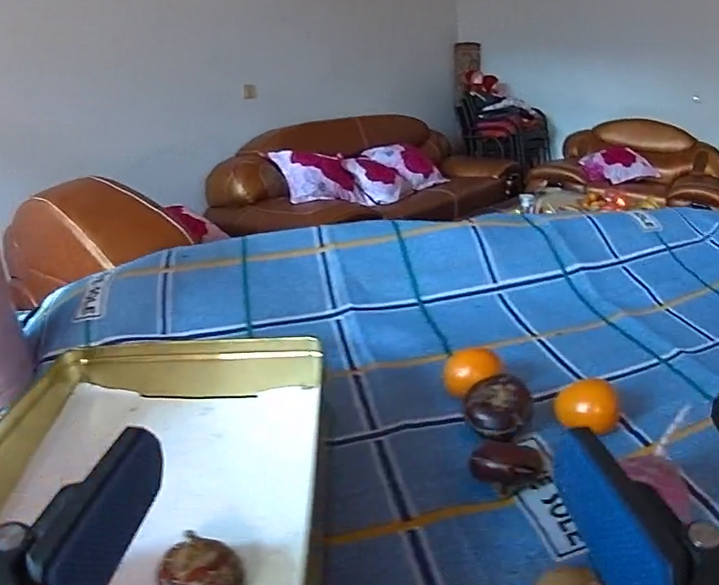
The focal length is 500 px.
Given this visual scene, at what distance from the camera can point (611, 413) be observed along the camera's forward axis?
0.259 metres

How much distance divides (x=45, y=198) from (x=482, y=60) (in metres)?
4.135

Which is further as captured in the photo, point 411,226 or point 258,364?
point 411,226

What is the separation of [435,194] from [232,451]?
107.19 inches

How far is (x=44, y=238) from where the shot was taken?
128.7 centimetres

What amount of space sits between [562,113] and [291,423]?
172.54 inches

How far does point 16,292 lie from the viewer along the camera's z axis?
1681mm

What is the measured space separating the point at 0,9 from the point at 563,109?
421.8cm

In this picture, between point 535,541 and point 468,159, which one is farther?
point 468,159

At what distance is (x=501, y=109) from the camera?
381.9 centimetres

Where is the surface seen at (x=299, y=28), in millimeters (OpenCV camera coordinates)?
(-402, -1771, 2956)

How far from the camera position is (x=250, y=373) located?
322 millimetres

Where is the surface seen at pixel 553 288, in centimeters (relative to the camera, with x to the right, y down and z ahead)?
(18.8, -0.4, 45.1)

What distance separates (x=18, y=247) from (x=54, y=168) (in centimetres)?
76.6

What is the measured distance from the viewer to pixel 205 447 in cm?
28.2

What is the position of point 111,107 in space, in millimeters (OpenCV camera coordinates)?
(-1277, -955, 2183)

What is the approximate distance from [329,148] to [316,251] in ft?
8.627

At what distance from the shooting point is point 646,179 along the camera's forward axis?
2973 mm

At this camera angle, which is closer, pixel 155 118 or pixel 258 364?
pixel 258 364

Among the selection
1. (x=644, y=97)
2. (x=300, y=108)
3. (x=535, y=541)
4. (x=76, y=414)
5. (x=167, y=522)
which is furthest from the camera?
(x=644, y=97)

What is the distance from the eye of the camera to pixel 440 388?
335 millimetres

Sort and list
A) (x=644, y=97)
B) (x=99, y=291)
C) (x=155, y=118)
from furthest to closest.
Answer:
(x=644, y=97) > (x=155, y=118) > (x=99, y=291)

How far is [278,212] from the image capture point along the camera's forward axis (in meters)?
2.349
